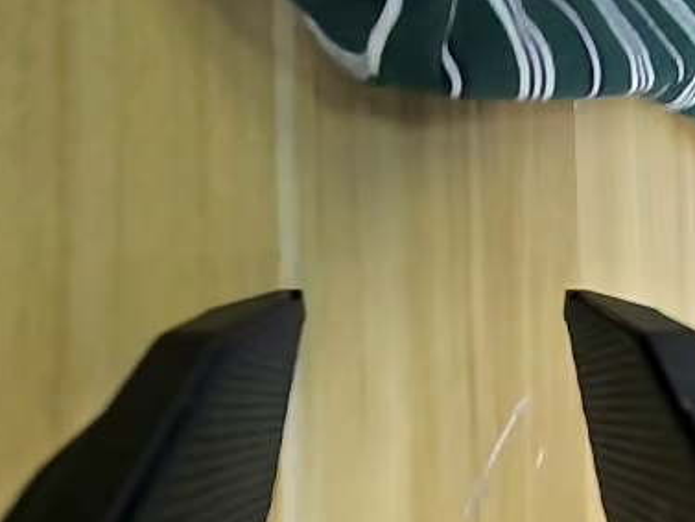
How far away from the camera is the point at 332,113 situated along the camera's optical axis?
5.13 inches

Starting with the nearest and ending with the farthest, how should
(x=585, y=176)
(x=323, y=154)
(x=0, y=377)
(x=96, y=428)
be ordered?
(x=96, y=428) → (x=0, y=377) → (x=323, y=154) → (x=585, y=176)

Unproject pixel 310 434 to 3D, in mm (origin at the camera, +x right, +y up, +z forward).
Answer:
(-8, -40, 129)

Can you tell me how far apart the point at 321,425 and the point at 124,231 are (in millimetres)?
61

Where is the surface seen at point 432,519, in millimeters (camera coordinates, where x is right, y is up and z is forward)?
(23, -70, 151)

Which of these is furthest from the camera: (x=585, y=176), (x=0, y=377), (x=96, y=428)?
(x=585, y=176)

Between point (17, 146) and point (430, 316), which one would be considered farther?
point (430, 316)

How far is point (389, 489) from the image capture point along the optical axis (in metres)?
0.142

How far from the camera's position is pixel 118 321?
10.5 centimetres

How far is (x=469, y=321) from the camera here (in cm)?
16.0

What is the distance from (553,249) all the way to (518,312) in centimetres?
2.7

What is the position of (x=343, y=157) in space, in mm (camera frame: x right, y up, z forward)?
(-1, 25, 133)

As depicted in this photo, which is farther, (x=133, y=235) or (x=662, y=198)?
(x=662, y=198)

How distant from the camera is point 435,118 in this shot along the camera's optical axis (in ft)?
0.495

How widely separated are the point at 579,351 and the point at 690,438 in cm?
3.3

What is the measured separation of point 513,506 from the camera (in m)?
0.170

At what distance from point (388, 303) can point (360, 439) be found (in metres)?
0.034

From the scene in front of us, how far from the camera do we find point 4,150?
96mm

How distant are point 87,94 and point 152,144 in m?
0.013

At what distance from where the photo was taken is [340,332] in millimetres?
133

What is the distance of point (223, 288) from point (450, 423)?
78 millimetres

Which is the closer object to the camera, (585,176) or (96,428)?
(96,428)

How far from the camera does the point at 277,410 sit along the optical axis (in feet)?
0.291
